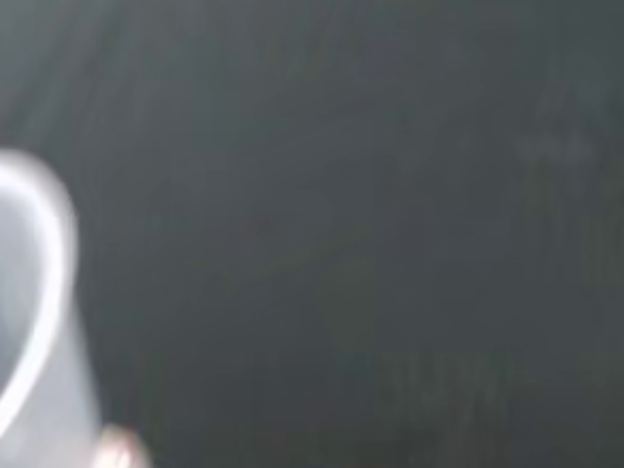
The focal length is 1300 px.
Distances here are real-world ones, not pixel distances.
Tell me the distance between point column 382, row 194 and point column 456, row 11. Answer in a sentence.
Taking depth into account, point column 382, row 194 and point column 456, row 11 are 2.6 inches apart.
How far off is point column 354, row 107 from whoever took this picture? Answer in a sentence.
Point column 354, row 107 has a depth from the camera of 15.0 inches.
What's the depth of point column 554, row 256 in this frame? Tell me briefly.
The depth of point column 554, row 256 is 11.7 inches.
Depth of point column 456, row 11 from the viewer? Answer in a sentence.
Measured from the camera, point column 456, row 11 is 14.9 inches away.
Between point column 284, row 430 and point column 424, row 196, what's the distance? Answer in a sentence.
The segment joining point column 284, row 430 and point column 424, row 196 has a length of 2.8 inches.
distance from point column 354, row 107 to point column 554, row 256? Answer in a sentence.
From point column 354, row 107 to point column 554, row 256 it is 4.1 inches.
